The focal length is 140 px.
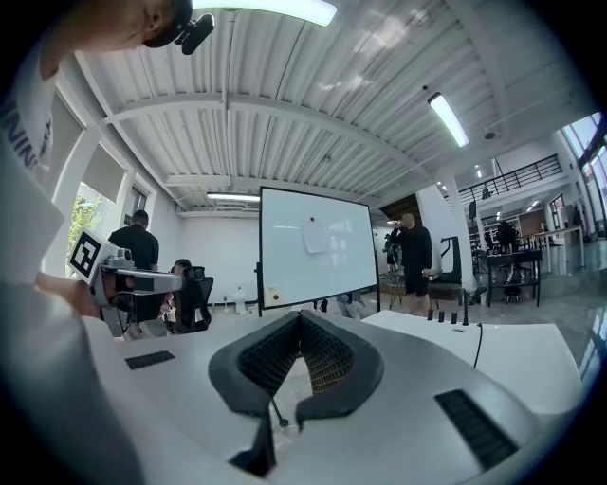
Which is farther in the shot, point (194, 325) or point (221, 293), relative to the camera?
point (221, 293)

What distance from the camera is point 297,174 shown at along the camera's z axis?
2.84 metres

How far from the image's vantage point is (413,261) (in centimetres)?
172.0

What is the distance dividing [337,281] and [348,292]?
178 millimetres

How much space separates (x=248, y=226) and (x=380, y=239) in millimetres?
5037

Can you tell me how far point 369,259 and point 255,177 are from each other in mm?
2647

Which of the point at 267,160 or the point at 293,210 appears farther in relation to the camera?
the point at 267,160

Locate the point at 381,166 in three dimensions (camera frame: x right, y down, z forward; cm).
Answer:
(169.0, -153.9, 254.3)

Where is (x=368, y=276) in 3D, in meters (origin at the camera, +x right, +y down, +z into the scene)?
(0.712, 0.372, 1.389)

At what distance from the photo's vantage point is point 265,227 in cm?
100.7

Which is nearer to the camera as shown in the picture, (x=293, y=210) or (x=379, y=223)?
(x=293, y=210)

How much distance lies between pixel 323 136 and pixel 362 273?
197.2 centimetres

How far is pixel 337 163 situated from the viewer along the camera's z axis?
2.51m

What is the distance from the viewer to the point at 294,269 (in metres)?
1.04

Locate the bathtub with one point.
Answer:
(512,346)

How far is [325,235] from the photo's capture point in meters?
1.22

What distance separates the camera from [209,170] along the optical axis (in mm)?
2357

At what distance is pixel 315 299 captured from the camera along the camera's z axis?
1080 mm
